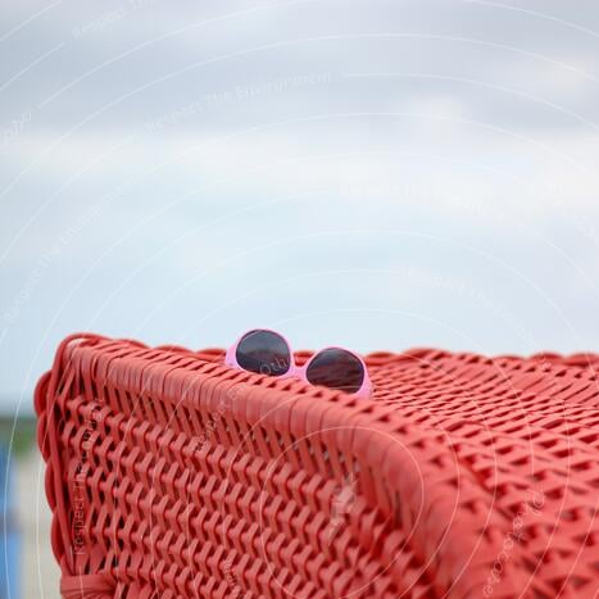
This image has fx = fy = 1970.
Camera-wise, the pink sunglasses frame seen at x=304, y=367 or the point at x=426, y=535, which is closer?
the point at x=426, y=535
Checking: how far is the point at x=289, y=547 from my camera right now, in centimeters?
approx. 133.2 centimeters
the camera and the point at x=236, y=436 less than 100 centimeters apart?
no
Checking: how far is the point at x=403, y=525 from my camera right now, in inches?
approx. 48.5 inches
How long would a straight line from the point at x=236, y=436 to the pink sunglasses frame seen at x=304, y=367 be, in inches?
approx. 7.7 inches
